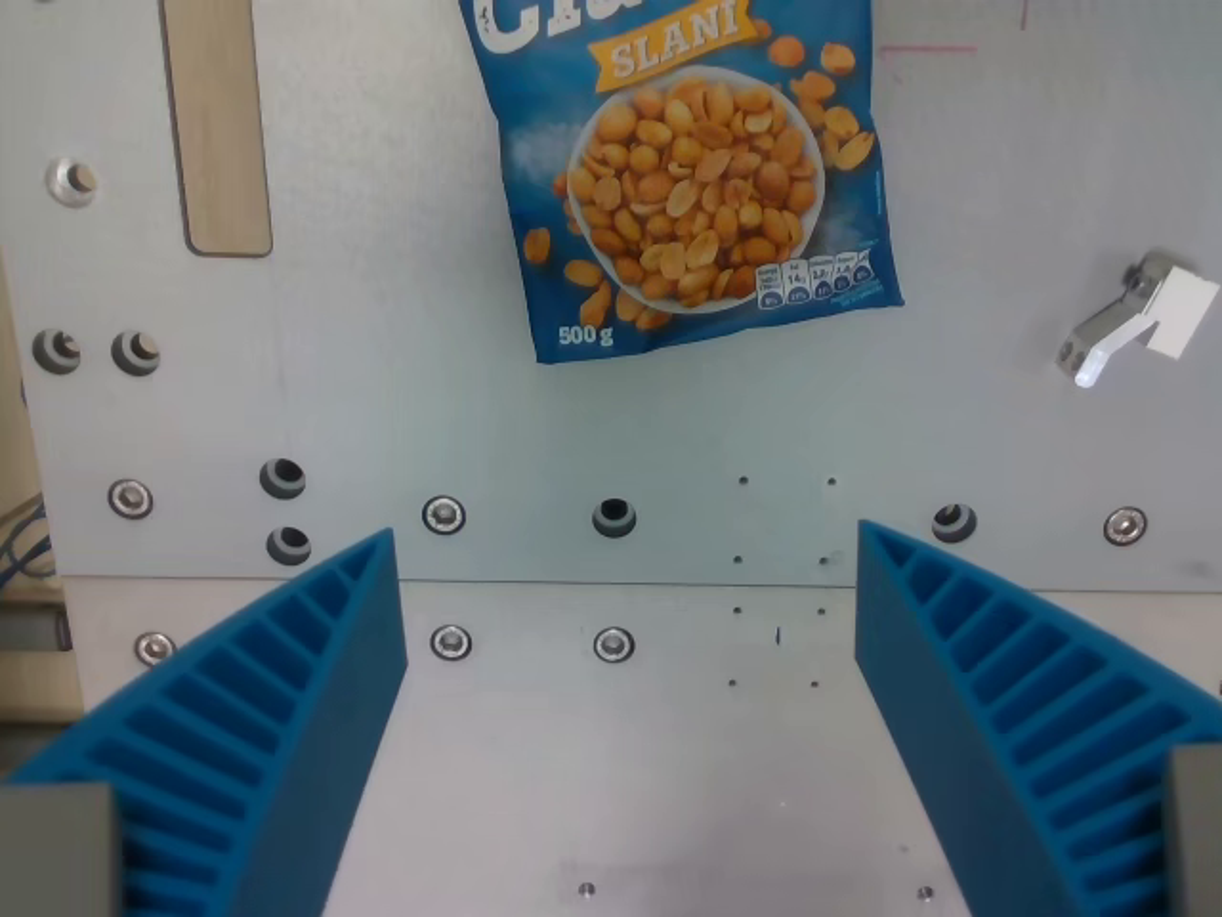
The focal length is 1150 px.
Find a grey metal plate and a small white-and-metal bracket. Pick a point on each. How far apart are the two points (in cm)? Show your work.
Grey metal plate: at (573, 402), depth ≈ 39.0 cm
Small white-and-metal bracket: at (1137, 321), depth ≈ 36.6 cm
Offset across the image ≈ 17.9 cm
Depth offset = 39.0 - 36.6 = 2.4 cm
Distance = √(offset across the image² + depth offset²) = √(17.9² + 2.4²) = 18.1 cm
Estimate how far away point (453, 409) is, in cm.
39.1
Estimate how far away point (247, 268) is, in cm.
36.9
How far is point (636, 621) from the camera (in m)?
0.427
